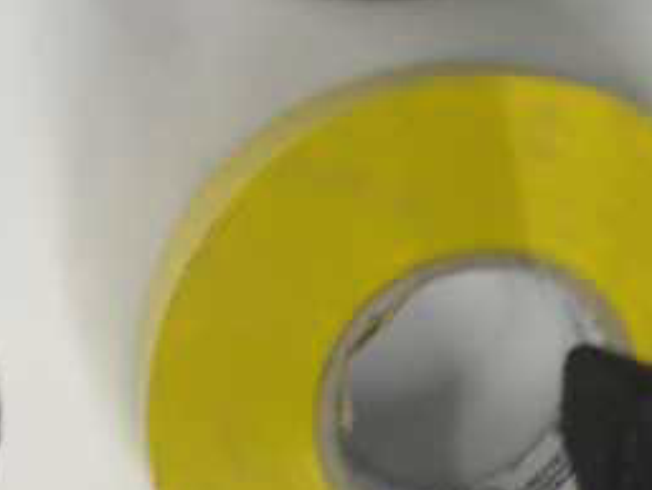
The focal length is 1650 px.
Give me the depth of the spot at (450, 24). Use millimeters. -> Maybe 194 mm.
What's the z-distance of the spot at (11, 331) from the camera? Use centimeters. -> Looks like 19.1 cm.
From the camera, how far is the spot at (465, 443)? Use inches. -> Roughly 7.9 in.
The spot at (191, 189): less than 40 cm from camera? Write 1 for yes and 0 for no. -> 1
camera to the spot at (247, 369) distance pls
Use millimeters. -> About 177 mm.
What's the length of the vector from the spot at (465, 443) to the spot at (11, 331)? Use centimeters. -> 5.6 cm
